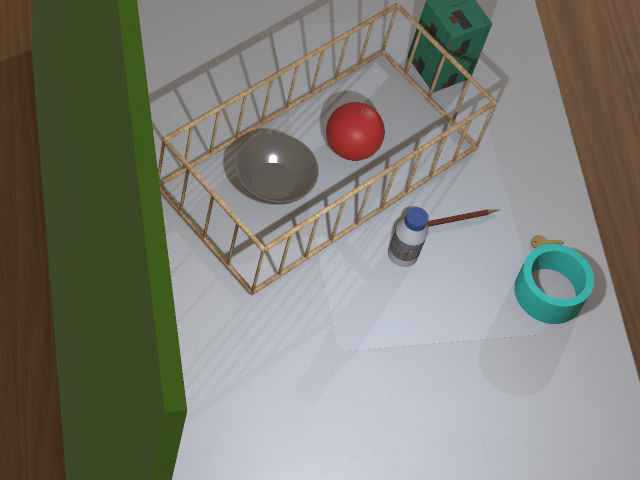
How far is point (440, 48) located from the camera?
7.795 feet

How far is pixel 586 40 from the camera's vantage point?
3485 millimetres

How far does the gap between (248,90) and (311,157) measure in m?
0.134

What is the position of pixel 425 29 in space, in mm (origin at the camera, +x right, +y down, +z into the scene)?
(150, -300, 2430)

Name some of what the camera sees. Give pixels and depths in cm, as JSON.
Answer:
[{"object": "bowl", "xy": [276, 168], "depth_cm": 235.6}, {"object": "box", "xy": [454, 36], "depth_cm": 237.2}]

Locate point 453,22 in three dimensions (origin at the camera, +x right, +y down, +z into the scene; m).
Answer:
(0.187, -0.304, 2.386)

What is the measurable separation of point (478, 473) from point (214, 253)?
0.452 meters

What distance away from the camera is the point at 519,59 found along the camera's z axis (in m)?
2.540

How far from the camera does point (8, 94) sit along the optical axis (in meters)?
3.175

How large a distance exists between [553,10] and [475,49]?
1.126 metres

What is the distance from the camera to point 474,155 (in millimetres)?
2430

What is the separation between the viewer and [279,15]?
2.509 meters

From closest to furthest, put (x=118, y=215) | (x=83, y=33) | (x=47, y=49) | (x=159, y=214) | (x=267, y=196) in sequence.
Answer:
(x=159, y=214) → (x=118, y=215) → (x=83, y=33) → (x=267, y=196) → (x=47, y=49)

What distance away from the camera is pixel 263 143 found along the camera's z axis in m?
2.350

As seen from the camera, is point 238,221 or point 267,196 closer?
point 238,221

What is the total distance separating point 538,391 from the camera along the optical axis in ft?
7.354

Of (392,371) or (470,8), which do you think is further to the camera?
(470,8)

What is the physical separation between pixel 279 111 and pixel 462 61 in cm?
27.5
